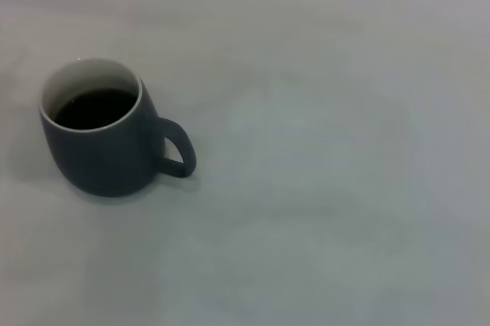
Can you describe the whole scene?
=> A dark mug holding a dark liquid stands toward the upper left, with its handle pointing to the right. The rest of the view is a pale grey, faintly mottled surface with nothing else on it.
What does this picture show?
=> A dark grey mug with a pale inside and dark liquid in it sits on a light grey surface.
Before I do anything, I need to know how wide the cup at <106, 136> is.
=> 9.3cm
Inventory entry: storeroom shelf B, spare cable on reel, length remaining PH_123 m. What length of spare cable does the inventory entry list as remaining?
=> PH_123 m
